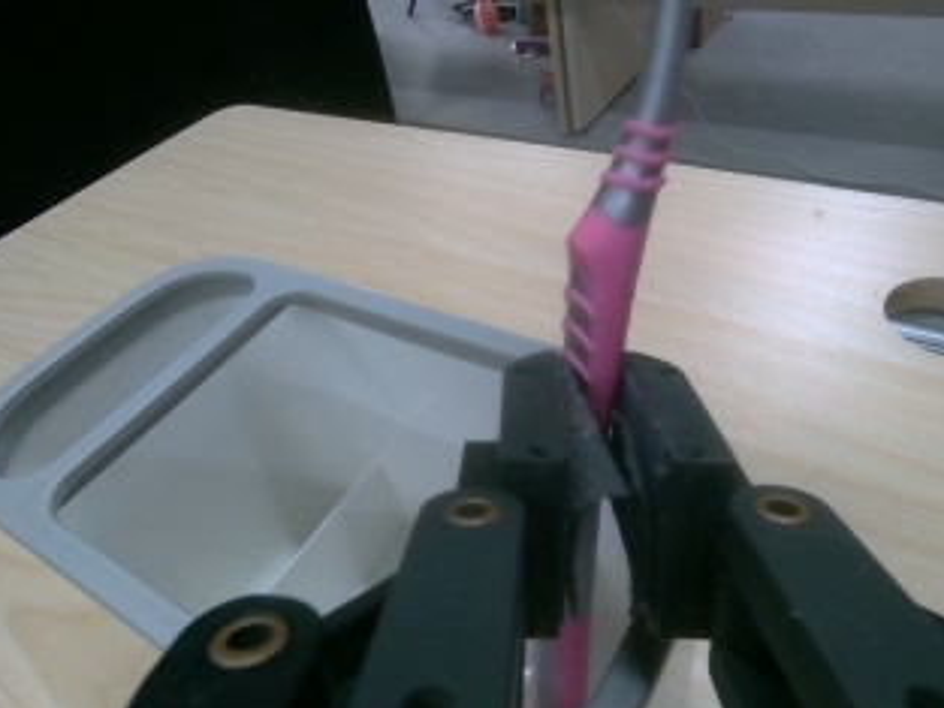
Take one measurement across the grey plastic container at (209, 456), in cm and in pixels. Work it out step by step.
Real span ≈ 7.9 cm
Opposite edges: (100, 599), (342, 283)
Apparent span = √((342 - 100)² + (599 - 283)²) = 398 px
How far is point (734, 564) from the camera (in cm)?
6.8
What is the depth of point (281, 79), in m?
1.098
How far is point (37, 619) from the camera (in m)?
0.232
